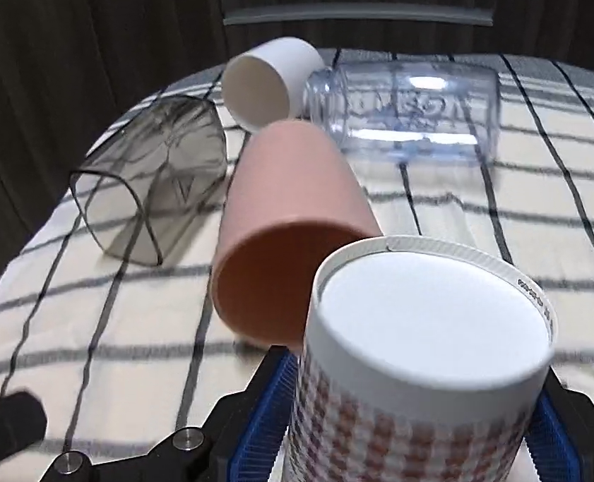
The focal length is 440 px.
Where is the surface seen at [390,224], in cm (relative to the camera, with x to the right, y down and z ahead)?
(5.4, -0.9, 24.5)

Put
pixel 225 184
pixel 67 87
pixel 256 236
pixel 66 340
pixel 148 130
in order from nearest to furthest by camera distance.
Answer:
pixel 256 236, pixel 66 340, pixel 148 130, pixel 225 184, pixel 67 87

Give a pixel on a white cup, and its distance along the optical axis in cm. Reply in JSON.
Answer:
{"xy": [270, 82], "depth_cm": 30.2}

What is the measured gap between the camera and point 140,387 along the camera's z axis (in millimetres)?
190

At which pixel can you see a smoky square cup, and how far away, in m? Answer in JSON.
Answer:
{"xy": [153, 181], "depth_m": 0.222}

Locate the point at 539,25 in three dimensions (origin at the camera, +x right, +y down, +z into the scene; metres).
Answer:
(0.476, -0.458, 0.719)

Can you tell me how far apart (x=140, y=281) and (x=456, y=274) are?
0.640ft

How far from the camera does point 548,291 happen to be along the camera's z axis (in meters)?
0.19

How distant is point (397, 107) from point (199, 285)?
0.16 metres

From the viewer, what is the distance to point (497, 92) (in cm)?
23.4

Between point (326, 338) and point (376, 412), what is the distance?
0.02m

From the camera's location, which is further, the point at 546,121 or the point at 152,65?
the point at 152,65

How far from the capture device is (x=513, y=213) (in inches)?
9.42

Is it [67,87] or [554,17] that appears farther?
[67,87]

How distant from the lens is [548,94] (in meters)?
0.34

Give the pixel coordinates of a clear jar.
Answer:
[418, 111]

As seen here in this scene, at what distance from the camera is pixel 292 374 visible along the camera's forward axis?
0.355ft

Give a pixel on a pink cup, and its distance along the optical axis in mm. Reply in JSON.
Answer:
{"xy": [291, 245], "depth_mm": 164}

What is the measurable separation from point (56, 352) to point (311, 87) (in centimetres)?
22.1

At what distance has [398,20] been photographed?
0.81 m

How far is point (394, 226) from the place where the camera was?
243mm
